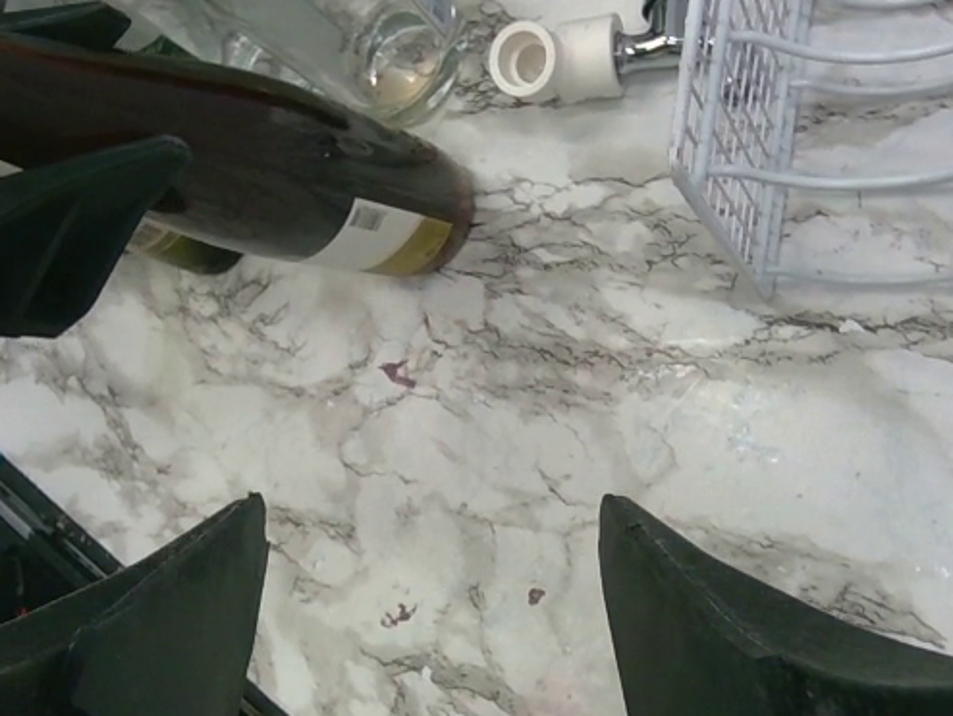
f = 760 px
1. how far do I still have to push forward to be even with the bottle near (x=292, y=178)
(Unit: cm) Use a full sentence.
In the gripper's forward direction, the gap from the tips to the bottle near (x=292, y=178) measures 18.7 centimetres.
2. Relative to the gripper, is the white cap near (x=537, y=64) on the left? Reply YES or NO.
NO
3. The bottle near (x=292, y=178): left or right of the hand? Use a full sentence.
In the photo, the bottle near (x=292, y=178) is found to the left of the gripper.
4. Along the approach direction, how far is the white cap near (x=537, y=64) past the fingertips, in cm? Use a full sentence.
The along-axis distance from the fingertips to the white cap near (x=537, y=64) works out to 28.2 centimetres.
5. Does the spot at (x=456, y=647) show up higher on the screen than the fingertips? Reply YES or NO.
NO.
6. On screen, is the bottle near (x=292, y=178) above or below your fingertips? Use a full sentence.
The bottle near (x=292, y=178) appears above the fingertips in the image.
